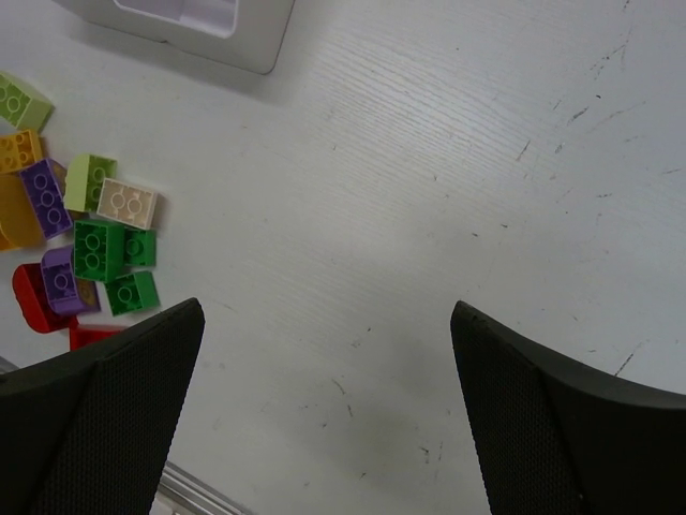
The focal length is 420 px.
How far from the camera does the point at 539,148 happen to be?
303 mm

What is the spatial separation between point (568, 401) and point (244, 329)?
0.31 m

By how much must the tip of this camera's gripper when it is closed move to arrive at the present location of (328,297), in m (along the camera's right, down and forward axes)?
(-0.006, 0.011, 0.190)

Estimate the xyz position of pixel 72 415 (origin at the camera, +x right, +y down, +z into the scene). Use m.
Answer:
(-0.051, 0.029, 0.078)

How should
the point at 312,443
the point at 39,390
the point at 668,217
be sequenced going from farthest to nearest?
1. the point at 312,443
2. the point at 668,217
3. the point at 39,390

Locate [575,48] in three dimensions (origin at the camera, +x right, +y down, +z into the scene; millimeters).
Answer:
(164, -152, 294)

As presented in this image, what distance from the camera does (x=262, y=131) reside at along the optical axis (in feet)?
1.12

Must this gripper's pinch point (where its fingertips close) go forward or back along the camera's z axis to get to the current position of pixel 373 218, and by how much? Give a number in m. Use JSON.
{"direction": "forward", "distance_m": 0.179}

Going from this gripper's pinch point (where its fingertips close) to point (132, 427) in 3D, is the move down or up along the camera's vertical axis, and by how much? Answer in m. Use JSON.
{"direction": "down", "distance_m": 0.023}

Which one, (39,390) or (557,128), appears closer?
(39,390)

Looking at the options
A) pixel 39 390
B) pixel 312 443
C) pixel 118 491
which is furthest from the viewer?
pixel 312 443

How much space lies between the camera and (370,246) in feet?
1.08

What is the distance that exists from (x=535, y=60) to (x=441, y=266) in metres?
0.16

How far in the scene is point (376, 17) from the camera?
1.042ft

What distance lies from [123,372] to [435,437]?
0.29 meters

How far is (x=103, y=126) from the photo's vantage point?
0.37m

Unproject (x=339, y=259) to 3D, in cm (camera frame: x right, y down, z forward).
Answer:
(-0.3, -0.4, 33.6)

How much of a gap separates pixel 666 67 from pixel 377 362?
0.960 feet

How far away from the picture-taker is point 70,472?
78 millimetres

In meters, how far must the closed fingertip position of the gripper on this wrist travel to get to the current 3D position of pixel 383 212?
0.19

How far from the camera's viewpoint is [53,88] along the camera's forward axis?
372 millimetres

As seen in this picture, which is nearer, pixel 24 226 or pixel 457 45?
pixel 457 45

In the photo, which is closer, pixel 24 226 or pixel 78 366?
pixel 78 366

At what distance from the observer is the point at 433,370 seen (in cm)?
32.9

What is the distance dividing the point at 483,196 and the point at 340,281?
127mm

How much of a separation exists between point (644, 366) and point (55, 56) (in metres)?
0.55

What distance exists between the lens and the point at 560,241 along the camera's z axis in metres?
0.30
